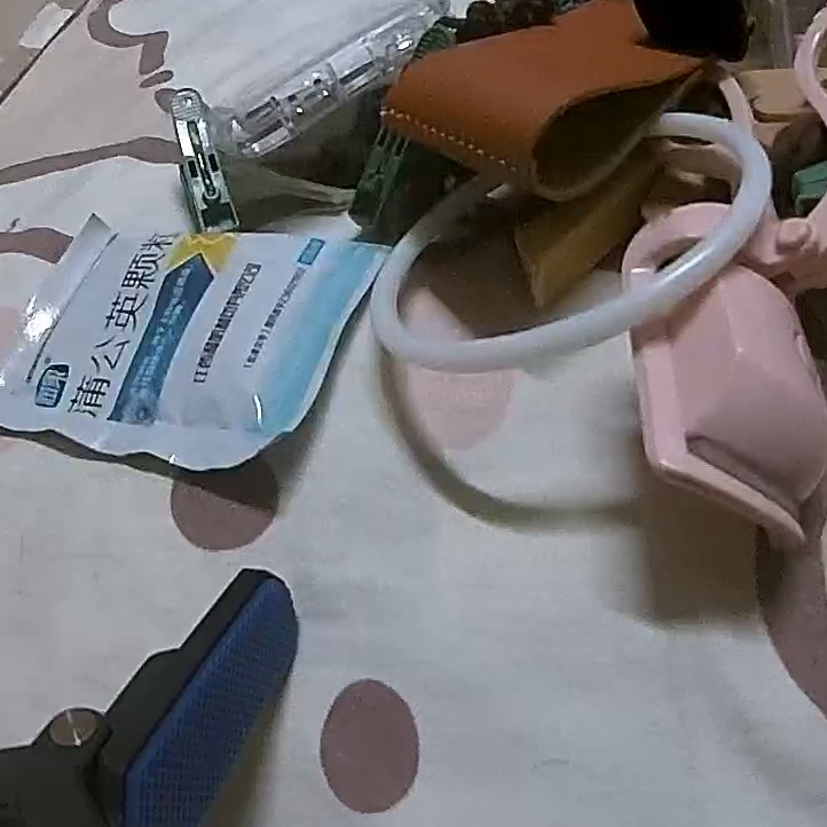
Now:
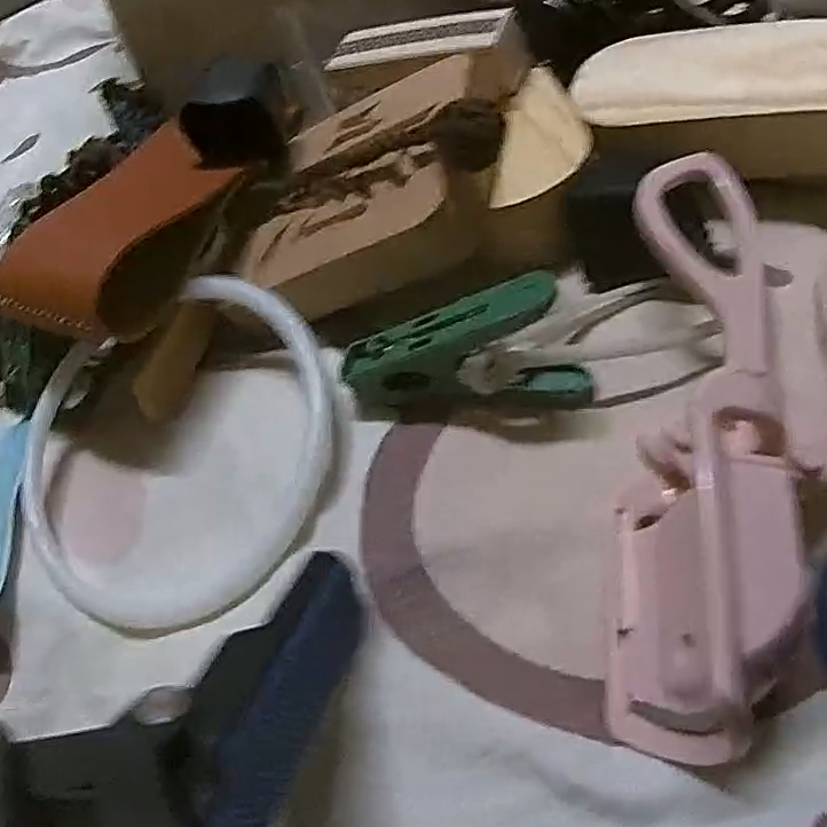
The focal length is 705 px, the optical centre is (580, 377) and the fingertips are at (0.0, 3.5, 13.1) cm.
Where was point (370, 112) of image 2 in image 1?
out of view
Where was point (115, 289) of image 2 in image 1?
[550, 139]
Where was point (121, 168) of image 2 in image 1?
[563, 21]
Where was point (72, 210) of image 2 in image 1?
[506, 45]
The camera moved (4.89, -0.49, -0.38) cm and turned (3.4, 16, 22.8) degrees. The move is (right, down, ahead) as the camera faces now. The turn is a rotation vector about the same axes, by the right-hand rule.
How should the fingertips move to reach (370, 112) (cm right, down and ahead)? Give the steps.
Same point in image 1: out of view, so can't triangulate
Depth ≈ 16.8 cm
Right of the camera ≈ -5.4 cm
Down from the camera ≈ -6.9 cm
From the fingertips = (right, down, depth) - fingertips = (-5.4, -6.9, 16.8) - (0.0, 3.5, 13.1) = (-5.4, -10.4, 3.7) cm
Would the fingertips close on that exact spot? no
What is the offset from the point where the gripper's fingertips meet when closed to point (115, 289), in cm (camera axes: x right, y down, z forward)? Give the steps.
Same point in image 1: (550, 139)
Lens distortion: too large to triangulate
Depth ≈ 12.9 cm
Right of the camera ≈ -10.2 cm
Down from the camera ≈ -1.9 cm
From the fingertips = (right, down, depth) - fingertips = (-10.2, -1.9, 12.9) - (0.0, 3.5, 13.1) = (-10.2, -5.4, -0.2) cm
Would the fingertips close on that exact spot? no
